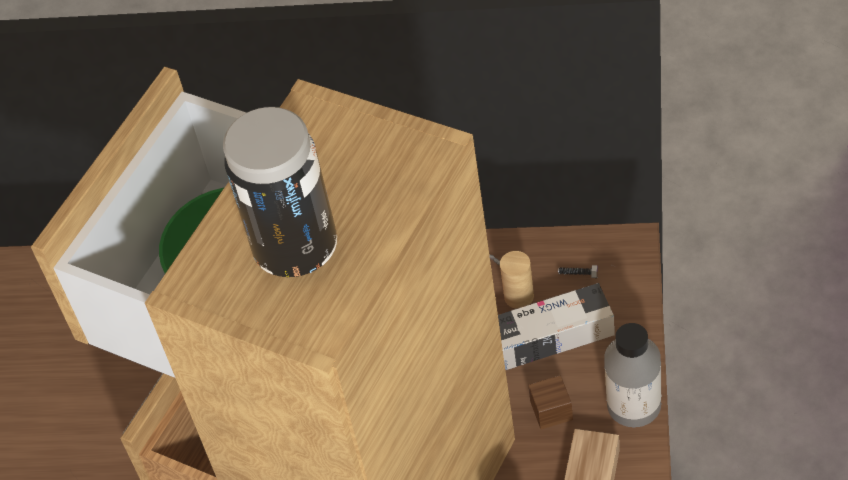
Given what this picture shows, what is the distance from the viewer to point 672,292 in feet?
9.30

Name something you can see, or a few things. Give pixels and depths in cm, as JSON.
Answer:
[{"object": "bolt", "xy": [580, 271], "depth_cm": 186.0}, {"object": "jar", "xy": [280, 191], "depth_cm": 125.4}]

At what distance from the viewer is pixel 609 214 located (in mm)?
2207

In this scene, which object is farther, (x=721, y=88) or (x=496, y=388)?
(x=721, y=88)

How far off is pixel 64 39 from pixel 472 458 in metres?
0.69

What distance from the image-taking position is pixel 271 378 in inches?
52.76

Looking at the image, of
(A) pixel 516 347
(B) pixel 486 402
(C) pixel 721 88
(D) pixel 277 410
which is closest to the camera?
(D) pixel 277 410

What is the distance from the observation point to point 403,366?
4.638ft

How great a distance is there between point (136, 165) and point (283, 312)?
22.9 cm

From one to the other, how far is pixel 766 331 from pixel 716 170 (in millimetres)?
321

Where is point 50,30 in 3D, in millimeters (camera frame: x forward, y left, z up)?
(1979, 406, 228)

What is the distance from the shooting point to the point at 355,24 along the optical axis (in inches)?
76.88

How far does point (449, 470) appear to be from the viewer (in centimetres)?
160.3

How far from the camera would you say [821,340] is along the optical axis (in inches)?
108.37

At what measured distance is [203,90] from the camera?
204.9 cm

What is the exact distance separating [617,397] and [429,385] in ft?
0.98

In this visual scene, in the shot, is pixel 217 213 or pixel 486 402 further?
pixel 486 402

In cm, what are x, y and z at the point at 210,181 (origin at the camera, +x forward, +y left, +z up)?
(159.2, 18.7, 5.1)
